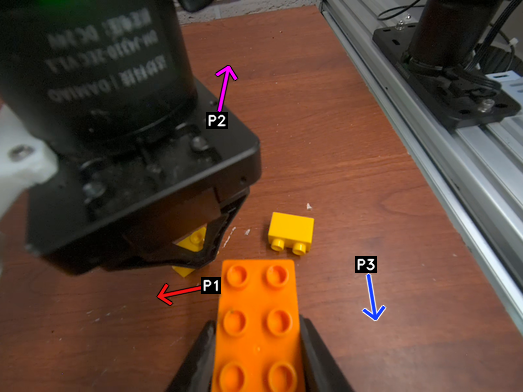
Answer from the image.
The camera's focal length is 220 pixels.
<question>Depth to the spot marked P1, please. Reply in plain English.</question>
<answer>It's 6.2 inches away.</answer>
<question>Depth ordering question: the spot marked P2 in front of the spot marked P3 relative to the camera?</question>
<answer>No</answer>
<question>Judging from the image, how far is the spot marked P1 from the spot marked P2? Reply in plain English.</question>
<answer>Around 11.2 inches.</answer>
